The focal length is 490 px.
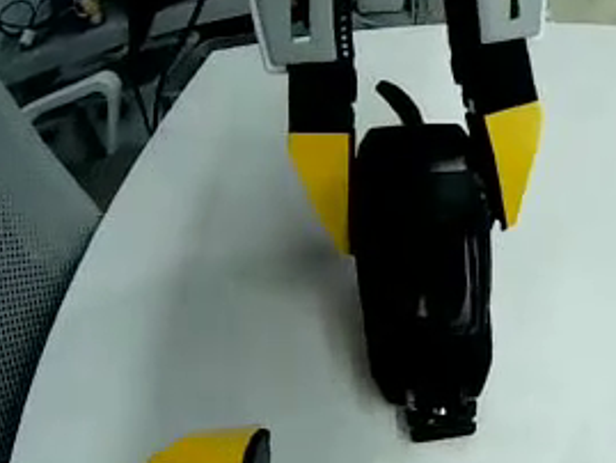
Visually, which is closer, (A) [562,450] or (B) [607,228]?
(A) [562,450]

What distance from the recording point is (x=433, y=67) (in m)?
0.391

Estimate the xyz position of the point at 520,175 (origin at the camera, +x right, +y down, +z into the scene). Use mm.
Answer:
(73, -19, 155)

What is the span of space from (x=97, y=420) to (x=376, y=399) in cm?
12.8

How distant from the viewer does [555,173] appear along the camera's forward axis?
0.849ft

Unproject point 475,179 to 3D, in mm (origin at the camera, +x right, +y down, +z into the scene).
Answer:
(51, -16, 142)

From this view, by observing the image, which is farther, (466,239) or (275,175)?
(275,175)

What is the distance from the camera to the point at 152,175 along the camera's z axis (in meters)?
0.338

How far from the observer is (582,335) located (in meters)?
0.176

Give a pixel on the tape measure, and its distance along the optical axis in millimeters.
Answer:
(420, 262), 139 millimeters

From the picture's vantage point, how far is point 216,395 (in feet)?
0.645

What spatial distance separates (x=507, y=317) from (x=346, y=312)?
0.232 feet

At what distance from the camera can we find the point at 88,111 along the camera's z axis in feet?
4.431

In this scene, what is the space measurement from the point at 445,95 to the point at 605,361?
24.6 centimetres

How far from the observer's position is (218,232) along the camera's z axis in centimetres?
27.6

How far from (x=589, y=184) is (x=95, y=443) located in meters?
0.292

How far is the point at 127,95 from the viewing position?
3.979 feet
